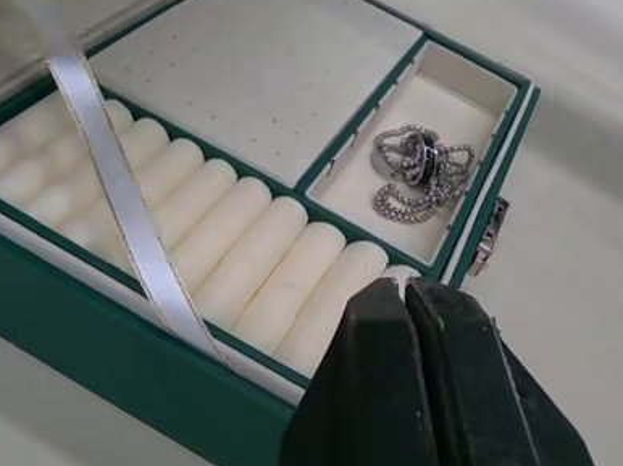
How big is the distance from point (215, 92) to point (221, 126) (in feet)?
0.063

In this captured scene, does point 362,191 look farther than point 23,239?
Yes

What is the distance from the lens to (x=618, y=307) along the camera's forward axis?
1.001 feet

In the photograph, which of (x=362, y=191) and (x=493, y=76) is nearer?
(x=362, y=191)

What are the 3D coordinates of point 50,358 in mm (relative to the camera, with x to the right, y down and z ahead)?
(-82, 40, 204)

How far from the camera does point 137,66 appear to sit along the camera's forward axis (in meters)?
0.251

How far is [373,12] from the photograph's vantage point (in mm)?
336

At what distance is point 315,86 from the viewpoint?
27.8 centimetres

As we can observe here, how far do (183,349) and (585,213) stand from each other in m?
0.259

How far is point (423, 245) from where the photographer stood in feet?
0.868

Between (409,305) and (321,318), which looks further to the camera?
(321,318)

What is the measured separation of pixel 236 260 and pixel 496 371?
0.475 ft

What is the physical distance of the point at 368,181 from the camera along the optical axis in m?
0.282

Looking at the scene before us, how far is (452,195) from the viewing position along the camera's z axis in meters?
0.288

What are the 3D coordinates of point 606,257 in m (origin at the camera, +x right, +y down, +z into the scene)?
(0.156, 0.013, 0.326)

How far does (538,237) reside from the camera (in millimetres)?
316

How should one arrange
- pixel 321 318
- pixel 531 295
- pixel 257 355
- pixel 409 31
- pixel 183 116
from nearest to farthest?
pixel 257 355, pixel 321 318, pixel 183 116, pixel 531 295, pixel 409 31

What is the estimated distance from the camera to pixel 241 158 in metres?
0.239

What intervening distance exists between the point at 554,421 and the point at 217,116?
0.666 feet

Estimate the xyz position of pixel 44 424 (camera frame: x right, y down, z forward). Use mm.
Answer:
(-81, 59, 197)

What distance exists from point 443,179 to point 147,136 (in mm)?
136

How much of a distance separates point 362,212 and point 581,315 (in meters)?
0.119

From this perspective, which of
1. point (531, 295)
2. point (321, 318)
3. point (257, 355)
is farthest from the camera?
point (531, 295)
